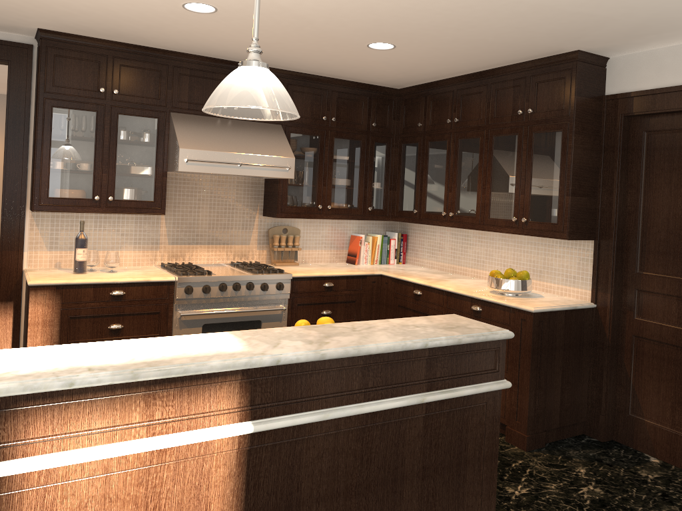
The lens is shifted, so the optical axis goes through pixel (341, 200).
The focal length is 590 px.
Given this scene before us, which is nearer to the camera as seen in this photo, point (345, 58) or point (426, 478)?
point (426, 478)

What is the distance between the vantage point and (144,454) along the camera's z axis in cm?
151

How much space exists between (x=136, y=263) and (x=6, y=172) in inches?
44.9

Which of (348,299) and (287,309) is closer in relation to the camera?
(287,309)

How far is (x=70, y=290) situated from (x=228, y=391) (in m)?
2.70

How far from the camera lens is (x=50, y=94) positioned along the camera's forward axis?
407cm

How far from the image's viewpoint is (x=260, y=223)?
5.22 metres

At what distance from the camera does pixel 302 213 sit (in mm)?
5097

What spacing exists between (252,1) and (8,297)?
2808 millimetres

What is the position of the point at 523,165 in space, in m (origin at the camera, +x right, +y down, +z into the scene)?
(1.32, -0.25, 4.24)

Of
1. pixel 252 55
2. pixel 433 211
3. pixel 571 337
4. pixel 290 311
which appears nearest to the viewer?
pixel 252 55

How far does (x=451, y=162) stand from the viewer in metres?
4.91

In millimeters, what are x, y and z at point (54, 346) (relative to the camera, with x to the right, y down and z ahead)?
(-804, 412, 1653)

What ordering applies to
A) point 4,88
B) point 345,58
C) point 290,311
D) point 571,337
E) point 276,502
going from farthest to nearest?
point 4,88
point 290,311
point 345,58
point 571,337
point 276,502

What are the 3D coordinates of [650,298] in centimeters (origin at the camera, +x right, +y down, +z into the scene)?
(200, 64, 380)

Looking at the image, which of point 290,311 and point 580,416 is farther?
point 290,311

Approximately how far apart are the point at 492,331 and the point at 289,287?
2.71 metres

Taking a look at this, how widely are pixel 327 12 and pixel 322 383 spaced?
7.35 feet

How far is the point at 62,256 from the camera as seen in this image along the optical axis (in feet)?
14.5

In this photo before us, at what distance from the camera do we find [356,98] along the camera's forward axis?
5341 mm

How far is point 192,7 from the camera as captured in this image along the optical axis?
133 inches

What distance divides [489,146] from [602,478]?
2356mm

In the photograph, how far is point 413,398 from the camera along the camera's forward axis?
194 cm
